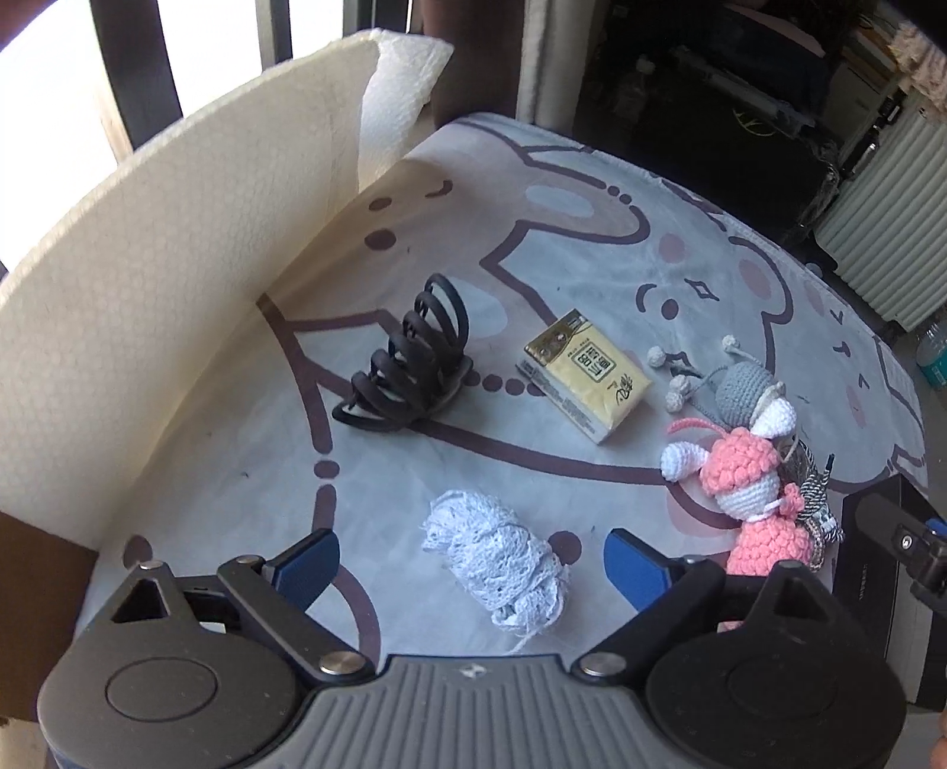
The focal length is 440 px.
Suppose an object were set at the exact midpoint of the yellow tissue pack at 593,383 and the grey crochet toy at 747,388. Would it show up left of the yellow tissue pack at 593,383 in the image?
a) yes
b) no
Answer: b
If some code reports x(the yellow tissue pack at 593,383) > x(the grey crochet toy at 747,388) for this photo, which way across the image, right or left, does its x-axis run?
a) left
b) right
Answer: a
